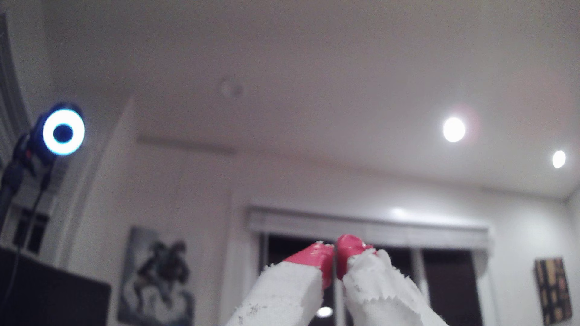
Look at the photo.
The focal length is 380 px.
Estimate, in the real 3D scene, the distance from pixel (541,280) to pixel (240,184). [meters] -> 2.50 metres
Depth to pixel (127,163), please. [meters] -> 2.39 metres
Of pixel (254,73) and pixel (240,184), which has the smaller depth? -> pixel (254,73)
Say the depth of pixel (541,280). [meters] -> 2.29 metres
